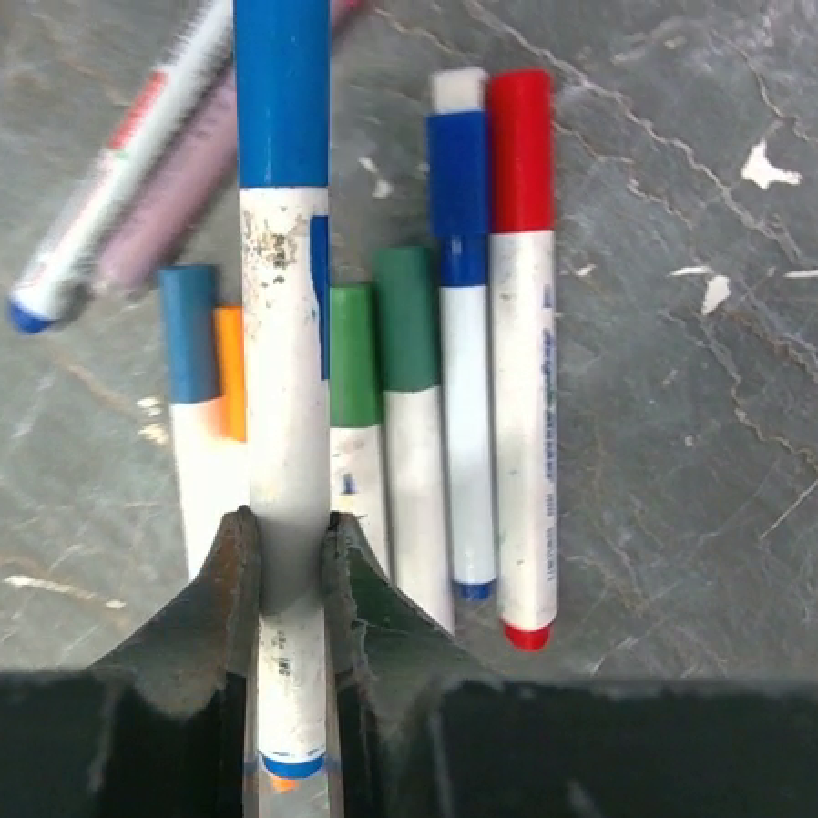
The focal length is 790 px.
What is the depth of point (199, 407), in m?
0.180
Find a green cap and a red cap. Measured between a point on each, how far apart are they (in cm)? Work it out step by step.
Green cap: at (403, 274), depth ≈ 16.4 cm
Red cap: at (516, 90), depth ≈ 15.0 cm
Offset in the image plane ≈ 3.8 cm
Depth offset = 16.4 − 15.0 = 1.4 cm
Total distance = √(offset in the image plane² + depth offset²) = √(3.8² + 1.4²) = 4.0 cm
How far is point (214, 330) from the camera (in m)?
0.179
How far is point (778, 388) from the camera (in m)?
0.163
